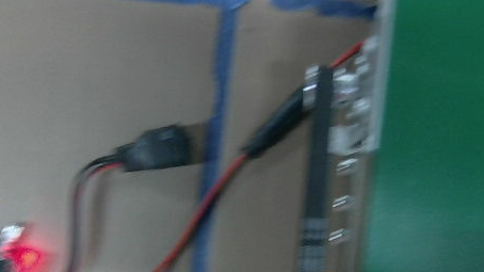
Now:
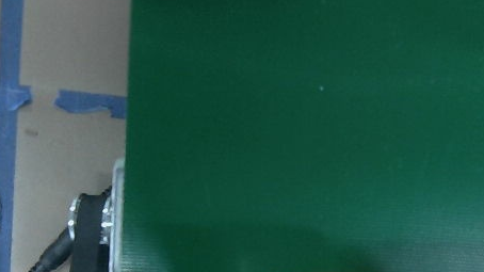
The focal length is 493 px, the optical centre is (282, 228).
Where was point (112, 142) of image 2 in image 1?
[317, 37]
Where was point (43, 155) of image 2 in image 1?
[257, 48]
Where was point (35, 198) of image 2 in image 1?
[248, 86]
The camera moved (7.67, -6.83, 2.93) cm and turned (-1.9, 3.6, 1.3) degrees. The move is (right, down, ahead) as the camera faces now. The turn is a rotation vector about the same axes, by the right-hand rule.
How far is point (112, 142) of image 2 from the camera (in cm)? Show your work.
Match in image 1: (317, 37)
Lens distortion: small
Corrected for the turn = (317, 37) rotated by (1.9, -3.6, -1.3) degrees = (282, 18)
Parallax in x = 282 - 112 = 170 px
Pixels from centre = 282 - 282 = 0 px
Depth = (focal length * move right - pixels from centre * move ahead) / parallax = (493 * 7.67 - 0 * 2.93) / 170 = (3781.31 - 0) / 170 = 3781.31 / 170 = 22.2 cm
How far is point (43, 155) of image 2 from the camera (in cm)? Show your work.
Match in image 1: (257, 48)
Lens distortion: small
Corrected for the turn = (257, 48) rotated by (1.9, -3.6, -1.3) degrees = (221, 29)
Parallax in x = 221 - 43 = 178 px
Pixels from centre = 221 - 282 = -61 px
Depth = (focal length * move right - pixels from centre * move ahead) / parallax = (493 * 7.67 - (-61) * 2.93) / 178 = (3781.31 - (-178.73)) / 178 = 3960.04 / 178 = 22.2 cm
